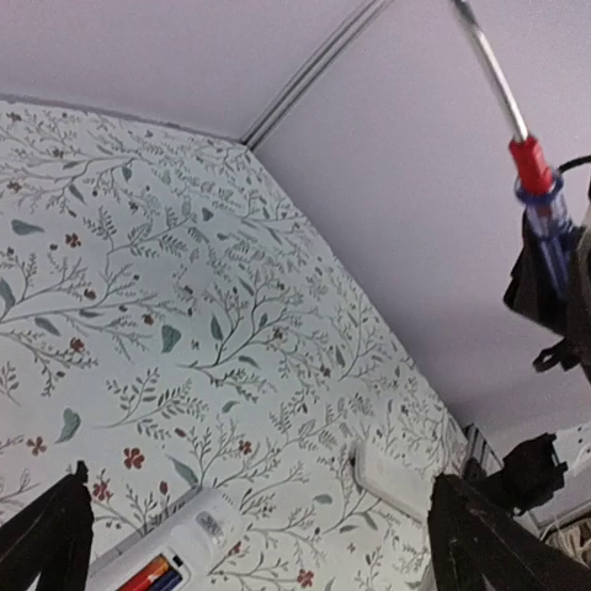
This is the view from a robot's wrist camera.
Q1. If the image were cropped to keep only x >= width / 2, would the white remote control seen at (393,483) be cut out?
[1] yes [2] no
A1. 2

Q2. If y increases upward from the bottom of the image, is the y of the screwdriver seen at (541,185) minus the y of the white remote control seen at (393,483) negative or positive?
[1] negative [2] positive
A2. 2

